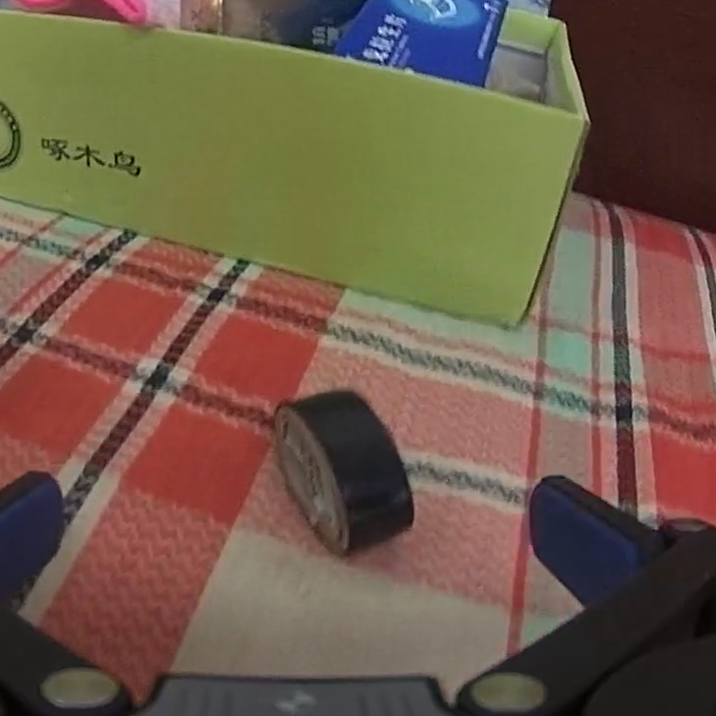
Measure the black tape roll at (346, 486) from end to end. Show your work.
Physical size ≈ 4.3 cm
Opposite edges: (310, 395), (374, 545)
Size in pixels = √((374 − 310)² + (545 − 395)²) = 163 px
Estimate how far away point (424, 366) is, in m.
0.252
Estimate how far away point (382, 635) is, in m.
0.166
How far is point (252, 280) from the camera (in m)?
0.280
